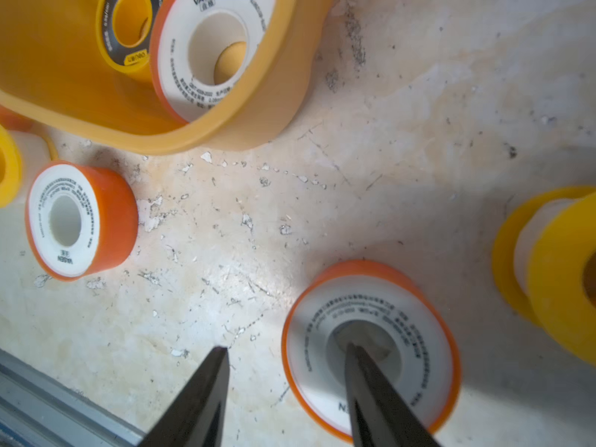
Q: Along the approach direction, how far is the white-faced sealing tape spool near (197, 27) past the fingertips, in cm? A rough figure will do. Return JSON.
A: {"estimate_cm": 8}
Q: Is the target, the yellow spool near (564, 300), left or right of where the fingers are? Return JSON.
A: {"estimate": "right"}
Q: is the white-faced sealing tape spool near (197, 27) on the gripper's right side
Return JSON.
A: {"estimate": false}
